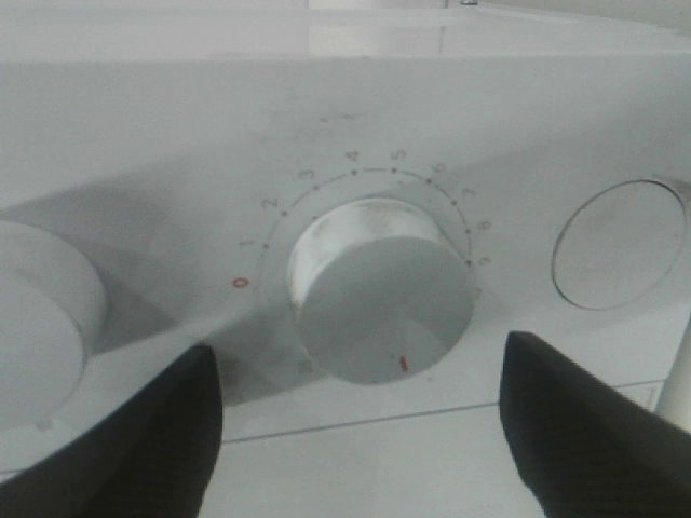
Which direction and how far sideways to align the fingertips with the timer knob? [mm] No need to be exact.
3 millimetres right

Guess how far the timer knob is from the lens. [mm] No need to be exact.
106 millimetres

